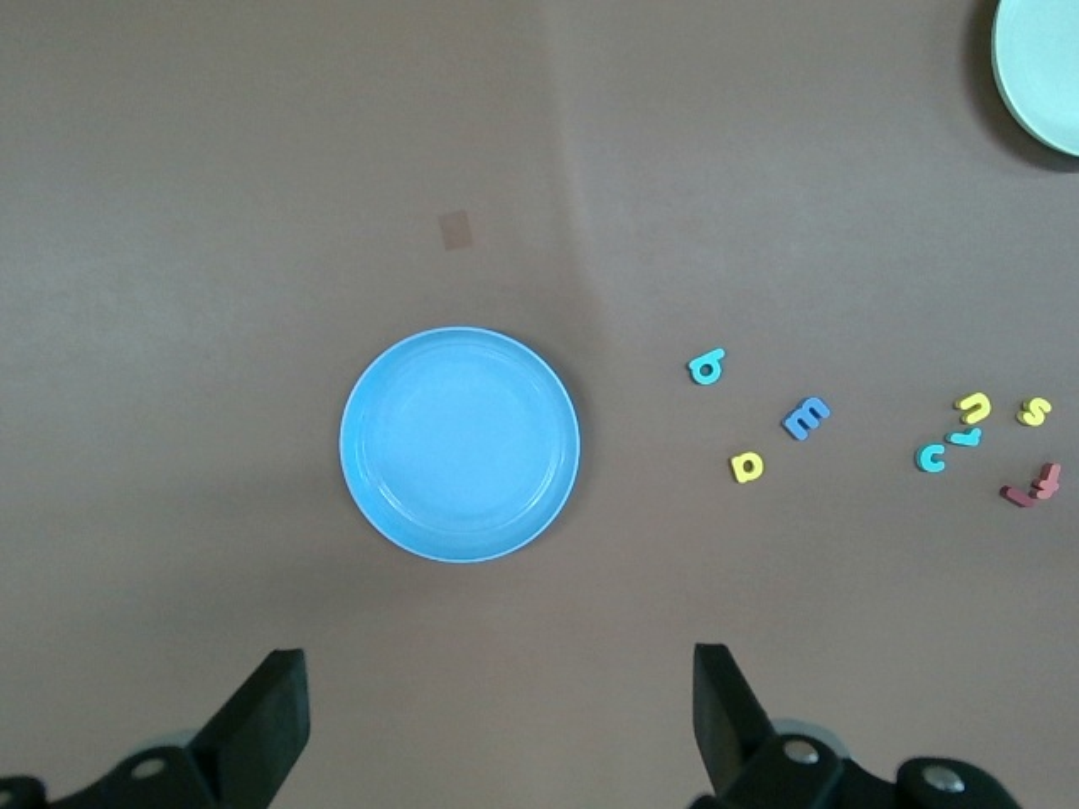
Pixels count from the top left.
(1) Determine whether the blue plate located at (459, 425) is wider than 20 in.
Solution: No
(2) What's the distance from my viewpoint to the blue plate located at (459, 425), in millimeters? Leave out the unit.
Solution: 558
